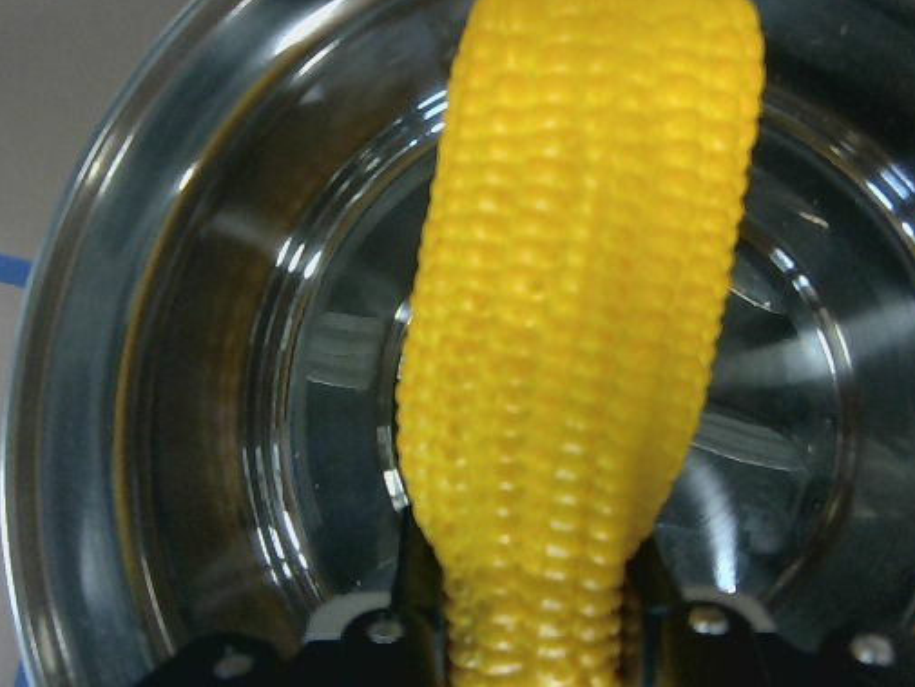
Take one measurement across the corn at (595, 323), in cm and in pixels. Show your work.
Actual size: about 4.6 cm
Edges: (414, 291), (714, 344)
Size in the image = sqrt((714 - 414)^2 + (344 - 291)^2) = 305 px
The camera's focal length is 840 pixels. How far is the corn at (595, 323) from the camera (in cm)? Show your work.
Distance from the camera = focal length * actual size / size in the image = 840 * 4.6 / 305 = 12.7 cm
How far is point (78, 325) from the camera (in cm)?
17.0
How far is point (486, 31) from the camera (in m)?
0.13
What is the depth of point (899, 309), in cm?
22.1
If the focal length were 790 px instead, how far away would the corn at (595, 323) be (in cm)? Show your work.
Distance from the camera = focal length * actual size / size in the image = 790 * 4.6 / 305 = 11.9 cm
